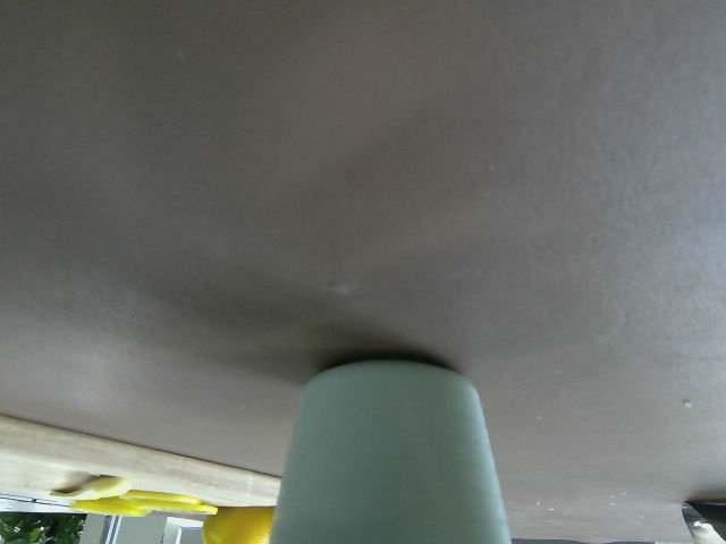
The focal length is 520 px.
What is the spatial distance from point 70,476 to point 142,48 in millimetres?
336

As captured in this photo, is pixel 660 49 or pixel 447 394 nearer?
pixel 660 49

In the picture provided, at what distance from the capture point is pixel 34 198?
96 millimetres

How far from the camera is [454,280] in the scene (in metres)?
0.112

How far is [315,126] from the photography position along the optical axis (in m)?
0.076

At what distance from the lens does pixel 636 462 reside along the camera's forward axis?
0.262 meters

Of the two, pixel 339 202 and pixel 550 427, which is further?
pixel 550 427

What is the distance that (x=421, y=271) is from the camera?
0.360 feet

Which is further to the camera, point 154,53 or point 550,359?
point 550,359

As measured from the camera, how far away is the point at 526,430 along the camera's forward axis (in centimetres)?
21.8

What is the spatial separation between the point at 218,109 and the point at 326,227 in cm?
3.1

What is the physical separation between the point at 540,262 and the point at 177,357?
0.119 meters

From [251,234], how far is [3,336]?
0.367ft

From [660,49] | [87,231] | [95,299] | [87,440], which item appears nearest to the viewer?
[660,49]

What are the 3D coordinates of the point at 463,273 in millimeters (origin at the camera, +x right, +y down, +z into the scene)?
(21, 1, 109)

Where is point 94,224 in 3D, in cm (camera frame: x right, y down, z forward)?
(-5.3, -0.9, 10.3)

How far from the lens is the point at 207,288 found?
12.4 cm

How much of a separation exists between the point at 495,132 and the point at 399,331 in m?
0.074

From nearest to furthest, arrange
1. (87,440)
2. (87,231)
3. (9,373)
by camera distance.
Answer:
(87,231) → (9,373) → (87,440)

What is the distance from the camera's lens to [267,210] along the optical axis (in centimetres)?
9.4

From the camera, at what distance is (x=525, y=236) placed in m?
0.096

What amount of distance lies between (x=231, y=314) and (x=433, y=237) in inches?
2.47

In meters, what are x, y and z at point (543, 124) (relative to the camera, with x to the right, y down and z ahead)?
(0.025, -0.020, 0.072)
